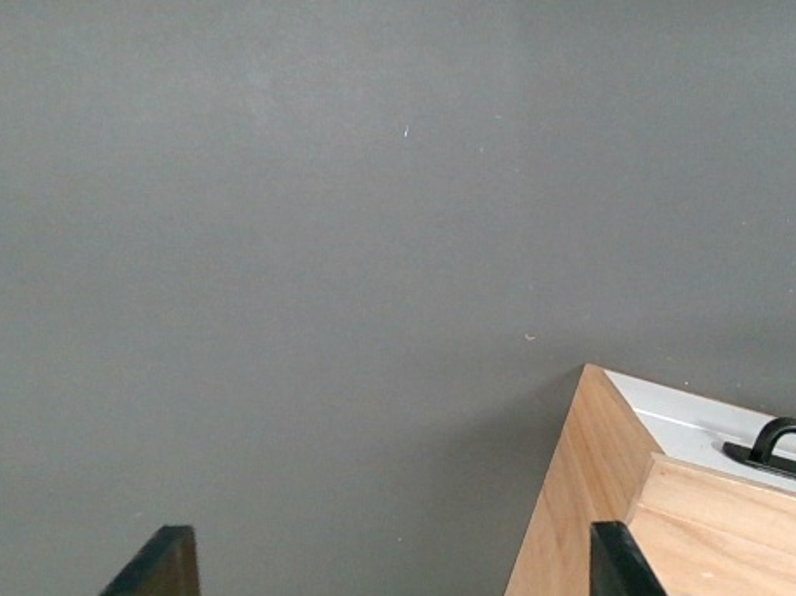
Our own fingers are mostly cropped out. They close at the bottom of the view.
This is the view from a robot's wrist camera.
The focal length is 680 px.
Distance from the jaw tips to the black bar handle seen at (x=782, y=426) along the approach axis? (in centimetres)
roughly 27.1 cm
Which way, and how far, should the hand shift sideways to be centered on the black bar handle seen at (x=782, y=426)? (in centimetres)
right 23.5 cm
